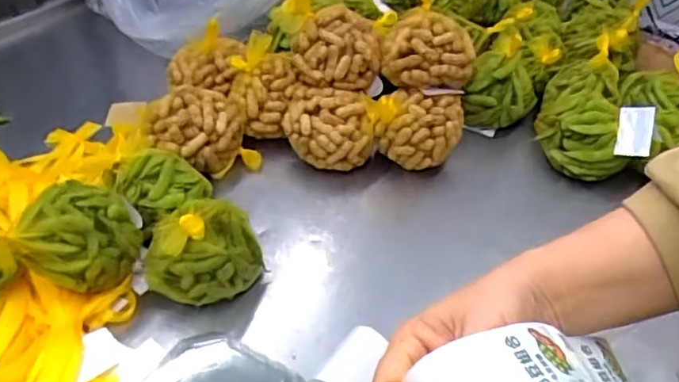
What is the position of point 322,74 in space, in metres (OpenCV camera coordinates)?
(-0.020, -0.140, 0.699)

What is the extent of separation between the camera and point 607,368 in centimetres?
32.8

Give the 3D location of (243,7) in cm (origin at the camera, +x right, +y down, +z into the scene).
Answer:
(-13.0, -25.0, 79.5)

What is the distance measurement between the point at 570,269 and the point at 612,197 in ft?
1.433

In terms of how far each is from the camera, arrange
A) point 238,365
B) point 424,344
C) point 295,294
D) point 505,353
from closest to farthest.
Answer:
point 505,353, point 424,344, point 238,365, point 295,294

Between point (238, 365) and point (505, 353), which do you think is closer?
point (505, 353)

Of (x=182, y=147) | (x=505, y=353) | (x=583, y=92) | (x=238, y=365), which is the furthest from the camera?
(x=583, y=92)

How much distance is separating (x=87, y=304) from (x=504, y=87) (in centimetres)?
55.2

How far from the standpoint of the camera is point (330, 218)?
0.663m

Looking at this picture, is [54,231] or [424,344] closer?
[424,344]

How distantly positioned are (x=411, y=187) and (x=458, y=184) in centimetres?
6.1

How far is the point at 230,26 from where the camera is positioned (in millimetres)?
810

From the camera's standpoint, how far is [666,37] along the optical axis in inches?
36.72

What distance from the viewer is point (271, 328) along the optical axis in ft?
1.854

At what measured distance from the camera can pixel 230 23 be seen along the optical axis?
805 millimetres

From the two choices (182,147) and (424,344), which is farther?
(182,147)

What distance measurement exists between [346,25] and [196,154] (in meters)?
0.234

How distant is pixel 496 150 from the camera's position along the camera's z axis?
0.775m

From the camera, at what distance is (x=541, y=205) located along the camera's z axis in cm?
70.6

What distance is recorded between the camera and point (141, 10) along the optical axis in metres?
0.836

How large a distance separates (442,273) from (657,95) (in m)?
0.394

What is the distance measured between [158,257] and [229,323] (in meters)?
0.094

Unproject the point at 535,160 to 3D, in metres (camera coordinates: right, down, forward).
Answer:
(0.257, -0.040, 0.753)
